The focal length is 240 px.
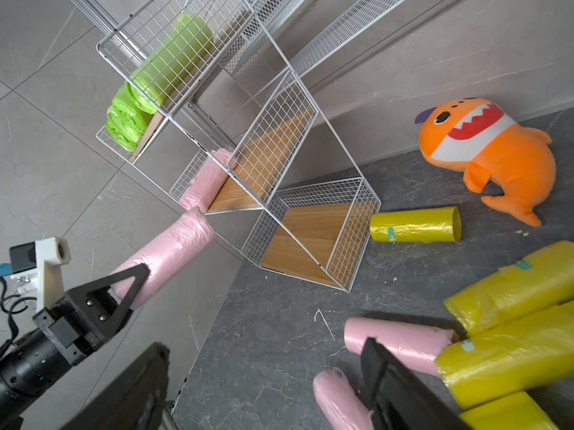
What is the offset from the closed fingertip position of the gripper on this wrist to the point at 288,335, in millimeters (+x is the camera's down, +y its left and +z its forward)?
(179, -8, 398)

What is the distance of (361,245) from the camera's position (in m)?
0.495

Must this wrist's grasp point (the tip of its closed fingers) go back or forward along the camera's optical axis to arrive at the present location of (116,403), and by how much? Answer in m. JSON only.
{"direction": "back", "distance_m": 0.034}

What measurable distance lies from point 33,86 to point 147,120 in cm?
47.9

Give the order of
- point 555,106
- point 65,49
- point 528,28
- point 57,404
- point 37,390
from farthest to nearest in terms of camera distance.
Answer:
point 65,49 → point 57,404 → point 555,106 → point 528,28 → point 37,390

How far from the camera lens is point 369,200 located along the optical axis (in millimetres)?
541

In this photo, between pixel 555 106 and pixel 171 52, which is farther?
pixel 555 106

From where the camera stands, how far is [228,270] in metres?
0.811

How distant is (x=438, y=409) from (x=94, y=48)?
89.5 cm

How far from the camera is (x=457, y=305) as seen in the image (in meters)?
0.306

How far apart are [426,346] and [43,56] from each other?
36.63 inches

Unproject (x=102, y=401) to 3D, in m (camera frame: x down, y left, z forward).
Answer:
(0.047, 0.050, 0.061)

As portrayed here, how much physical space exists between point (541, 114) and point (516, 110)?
3.2 centimetres

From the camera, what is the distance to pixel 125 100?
0.293 m

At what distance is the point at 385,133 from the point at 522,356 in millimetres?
457

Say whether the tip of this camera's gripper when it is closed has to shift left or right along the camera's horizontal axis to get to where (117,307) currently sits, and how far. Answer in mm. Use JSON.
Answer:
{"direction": "left", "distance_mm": 183}

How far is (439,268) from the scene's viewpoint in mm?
389

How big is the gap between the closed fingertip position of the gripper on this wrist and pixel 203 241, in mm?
237

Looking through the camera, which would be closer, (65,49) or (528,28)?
(528,28)

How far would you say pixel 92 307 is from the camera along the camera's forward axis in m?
0.241

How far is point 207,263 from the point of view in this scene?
30.02 inches

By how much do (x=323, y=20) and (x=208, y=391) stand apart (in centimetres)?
76.4

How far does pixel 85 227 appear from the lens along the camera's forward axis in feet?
1.838

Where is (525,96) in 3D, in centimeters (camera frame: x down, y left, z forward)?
(-18.3, -39.4, 43.2)

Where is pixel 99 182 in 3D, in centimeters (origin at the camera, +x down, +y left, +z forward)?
(-7.7, 48.4, 58.7)

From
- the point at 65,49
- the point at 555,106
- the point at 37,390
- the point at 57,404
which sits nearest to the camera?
the point at 37,390

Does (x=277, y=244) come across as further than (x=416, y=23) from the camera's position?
Yes
